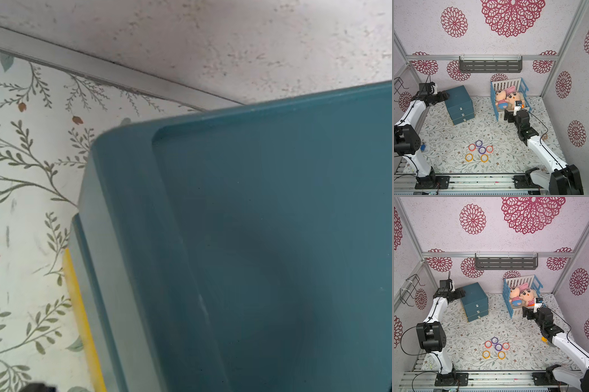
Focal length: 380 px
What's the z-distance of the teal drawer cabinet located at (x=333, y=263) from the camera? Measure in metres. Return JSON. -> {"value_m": 0.120}
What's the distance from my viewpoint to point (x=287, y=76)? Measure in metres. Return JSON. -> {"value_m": 0.401}
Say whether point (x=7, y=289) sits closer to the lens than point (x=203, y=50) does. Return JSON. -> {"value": true}
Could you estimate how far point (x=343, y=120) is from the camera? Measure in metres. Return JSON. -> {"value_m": 0.137}
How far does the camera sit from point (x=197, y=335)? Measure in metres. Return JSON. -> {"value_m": 0.096}
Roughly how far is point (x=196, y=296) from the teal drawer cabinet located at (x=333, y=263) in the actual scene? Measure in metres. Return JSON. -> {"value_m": 0.050}
